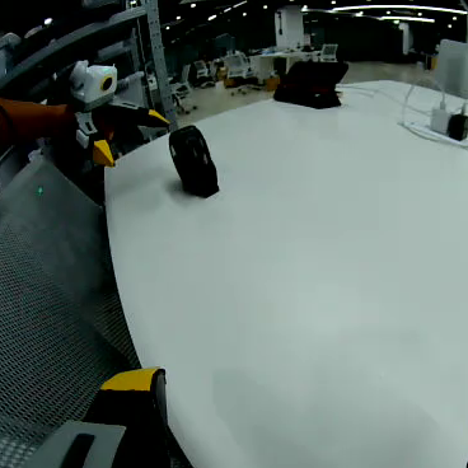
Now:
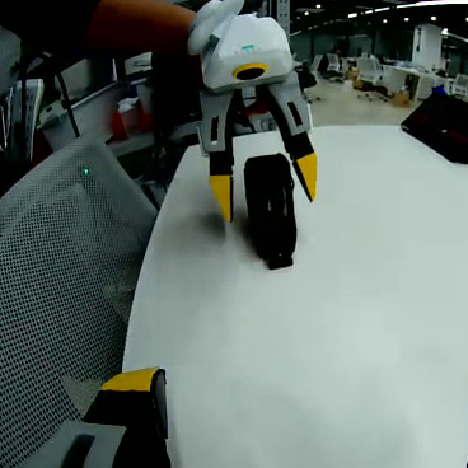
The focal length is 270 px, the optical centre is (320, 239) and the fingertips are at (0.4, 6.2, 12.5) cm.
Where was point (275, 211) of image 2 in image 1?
[199, 157]
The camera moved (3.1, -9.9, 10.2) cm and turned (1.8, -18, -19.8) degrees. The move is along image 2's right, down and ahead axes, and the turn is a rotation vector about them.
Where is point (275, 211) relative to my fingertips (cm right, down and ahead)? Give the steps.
Match in image 1: (199, 157)
Lens distortion: too large to triangulate
Depth by eye ≈ 24.2 cm
Right of the camera = (x − centre x) × depth ÷ focal length = (275 − 320) × 24.2 ÷ 270 = -4.0 cm
Down from the camera = (y − centre y) × depth ÷ focal length = (211 − 239) × 24.2 ÷ 270 = -2.5 cm
From the fingertips = (right, down, depth) − fingertips = (-4.0, -2.5, 24.2) − (0.4, 6.2, 12.5) = (-4.4, -8.7, 11.7) cm
Is that point where the fingertips would close? no
